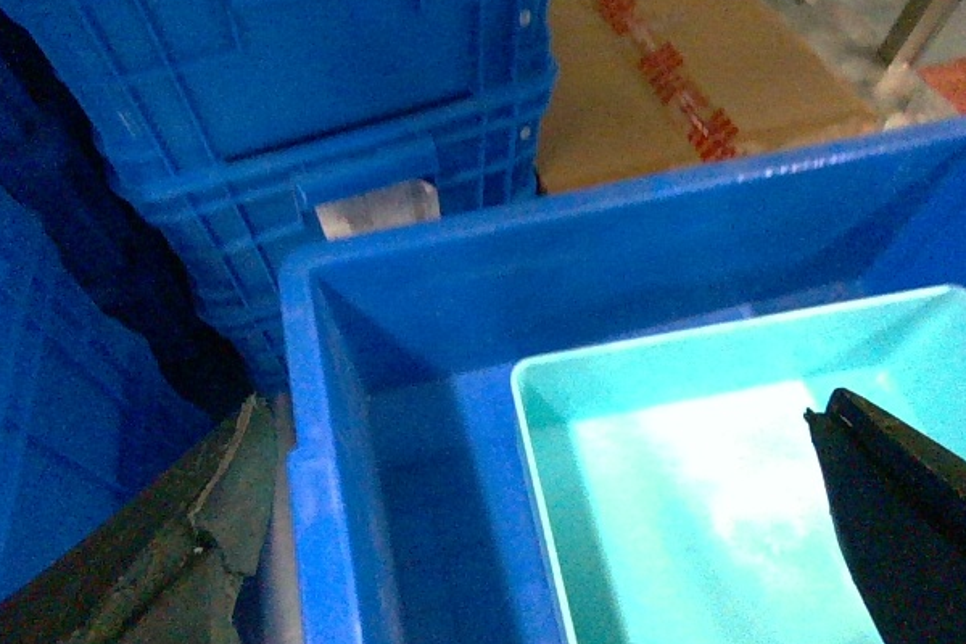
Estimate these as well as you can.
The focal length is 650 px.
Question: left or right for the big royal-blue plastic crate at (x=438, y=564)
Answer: left

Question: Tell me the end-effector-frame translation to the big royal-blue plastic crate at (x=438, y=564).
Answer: left 4.1 cm, down 31.1 cm, forward 19.7 cm

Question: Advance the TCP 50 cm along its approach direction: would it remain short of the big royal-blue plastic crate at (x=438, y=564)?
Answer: no

